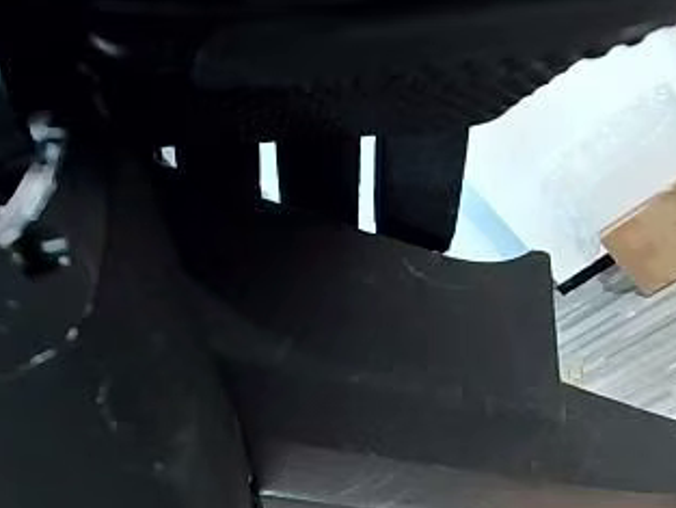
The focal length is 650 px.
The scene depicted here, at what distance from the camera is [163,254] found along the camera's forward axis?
63 mm

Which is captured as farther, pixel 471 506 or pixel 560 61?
pixel 471 506

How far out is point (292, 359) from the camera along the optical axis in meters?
0.07

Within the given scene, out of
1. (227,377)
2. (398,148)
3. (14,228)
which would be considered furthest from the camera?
(398,148)

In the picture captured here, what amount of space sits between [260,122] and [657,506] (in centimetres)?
7.8

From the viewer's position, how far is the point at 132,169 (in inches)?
2.46

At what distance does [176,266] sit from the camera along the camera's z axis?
6.5 centimetres

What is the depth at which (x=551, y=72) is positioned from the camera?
6.0 cm

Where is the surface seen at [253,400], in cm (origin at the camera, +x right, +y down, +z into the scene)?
(-0.9, 1.6, 6.9)

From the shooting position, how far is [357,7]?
54 mm

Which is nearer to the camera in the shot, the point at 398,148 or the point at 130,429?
the point at 130,429

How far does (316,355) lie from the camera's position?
7.2 centimetres

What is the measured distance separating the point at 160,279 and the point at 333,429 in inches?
1.04

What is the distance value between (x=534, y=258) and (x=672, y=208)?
1908 mm

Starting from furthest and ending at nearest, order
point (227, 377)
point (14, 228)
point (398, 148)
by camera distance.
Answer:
1. point (398, 148)
2. point (227, 377)
3. point (14, 228)

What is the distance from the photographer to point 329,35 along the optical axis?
5.6 cm

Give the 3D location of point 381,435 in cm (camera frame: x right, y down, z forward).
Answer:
(0.5, 2.0, 7.3)

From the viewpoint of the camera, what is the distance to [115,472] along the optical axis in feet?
0.18

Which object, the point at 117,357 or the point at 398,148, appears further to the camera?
the point at 398,148

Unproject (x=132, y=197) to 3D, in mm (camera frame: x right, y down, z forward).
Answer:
(-19, -5, 60)

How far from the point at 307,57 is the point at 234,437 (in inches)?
1.47
